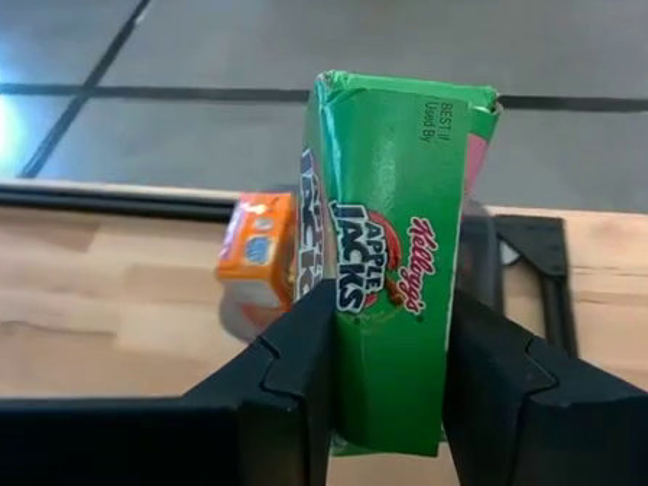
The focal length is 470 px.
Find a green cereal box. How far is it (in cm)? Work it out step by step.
Location: (392, 126)
Edge pixels: (360, 446), (405, 80)
Span in pixels = √((405 − 360)² + (446 − 80)²) = 369 px
Real span ≈ 6.7 cm
Depth = focal length × real span ÷ span in pixels = 470 × 6.7 ÷ 369 = 8.5 cm
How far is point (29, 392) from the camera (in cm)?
40.8
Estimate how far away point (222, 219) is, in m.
0.484
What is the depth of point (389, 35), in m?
2.026
